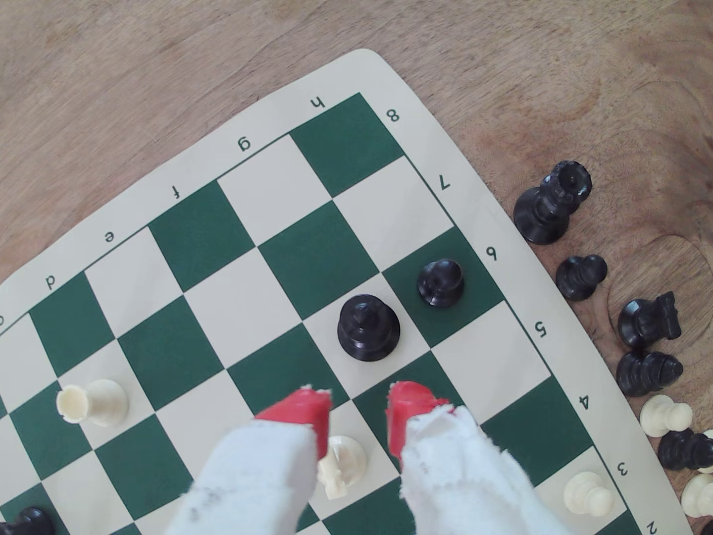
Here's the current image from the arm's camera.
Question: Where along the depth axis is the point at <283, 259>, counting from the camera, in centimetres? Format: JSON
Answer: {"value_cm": 25.1}

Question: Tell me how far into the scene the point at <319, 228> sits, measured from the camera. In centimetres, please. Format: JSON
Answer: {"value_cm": 25.3}

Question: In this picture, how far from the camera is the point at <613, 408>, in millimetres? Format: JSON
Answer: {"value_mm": 233}

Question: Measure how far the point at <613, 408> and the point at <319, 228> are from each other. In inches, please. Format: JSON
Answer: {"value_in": 5.8}

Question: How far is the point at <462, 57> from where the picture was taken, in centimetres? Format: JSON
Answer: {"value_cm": 27.0}

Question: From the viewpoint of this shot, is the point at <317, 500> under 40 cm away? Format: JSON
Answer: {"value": true}

